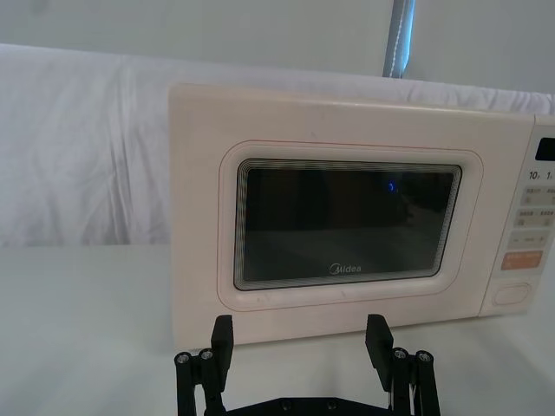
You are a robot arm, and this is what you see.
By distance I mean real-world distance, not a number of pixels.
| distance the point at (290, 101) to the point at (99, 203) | 48.0 cm |
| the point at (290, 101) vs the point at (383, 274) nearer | The point at (290, 101) |
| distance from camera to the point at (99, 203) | 61.1 cm |
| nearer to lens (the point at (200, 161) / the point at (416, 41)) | The point at (200, 161) |
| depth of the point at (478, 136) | 33.2 cm |
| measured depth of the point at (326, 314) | 35.5 cm |
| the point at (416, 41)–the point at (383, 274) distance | 78.3 cm |
